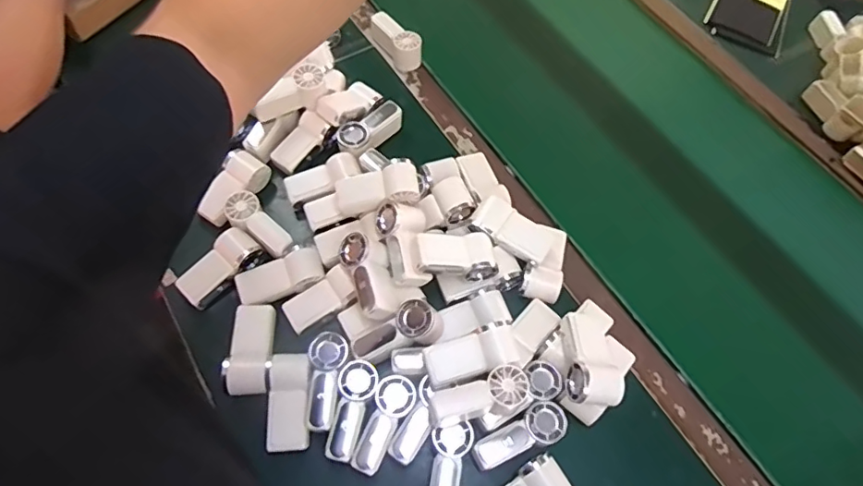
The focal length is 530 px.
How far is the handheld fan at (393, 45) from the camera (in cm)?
76.0
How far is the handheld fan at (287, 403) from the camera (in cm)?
53.4
